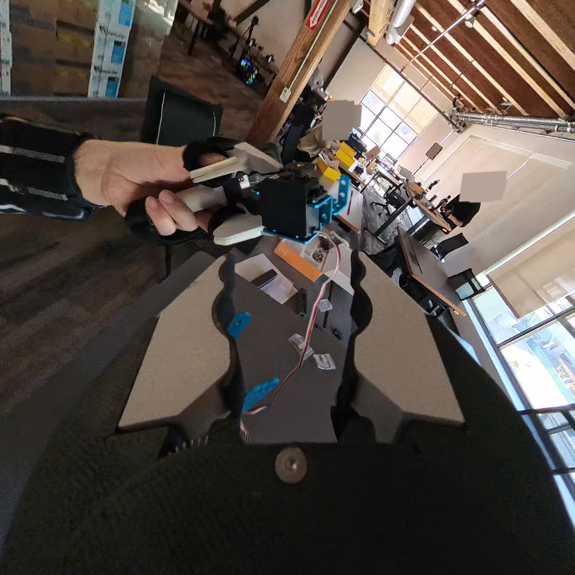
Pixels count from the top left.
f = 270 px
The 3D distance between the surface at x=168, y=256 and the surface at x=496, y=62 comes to 6.3 meters.
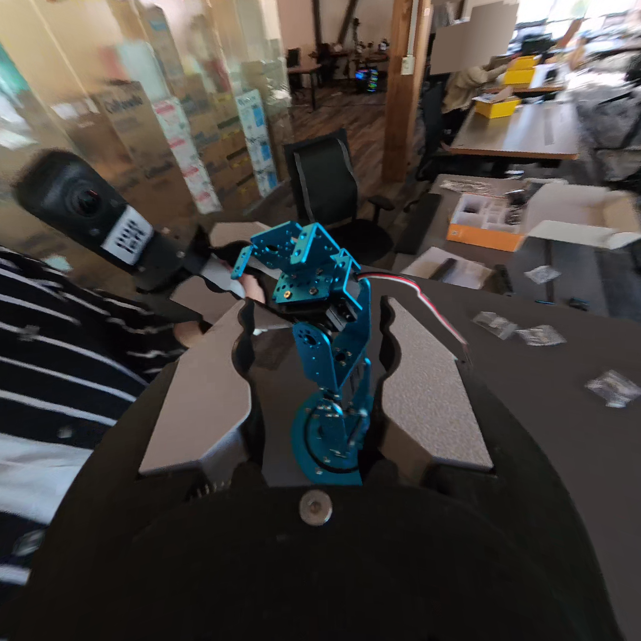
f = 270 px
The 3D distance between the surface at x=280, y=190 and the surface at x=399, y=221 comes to 1.7 meters.
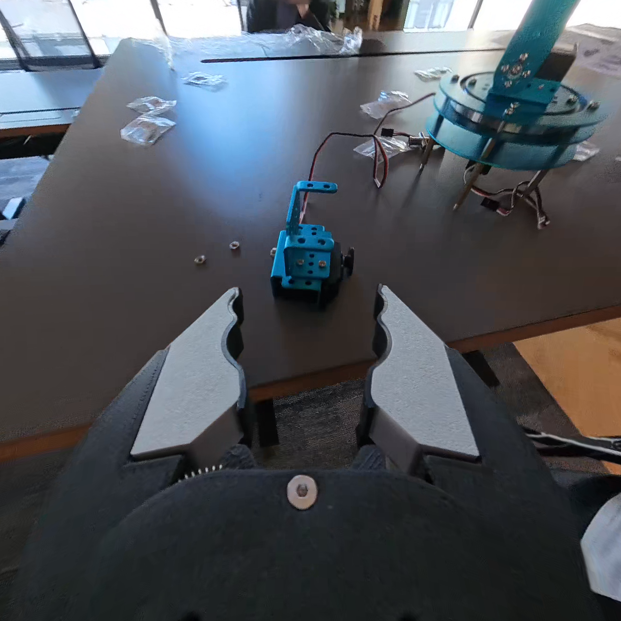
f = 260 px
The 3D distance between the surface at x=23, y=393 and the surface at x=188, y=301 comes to 0.1 meters.
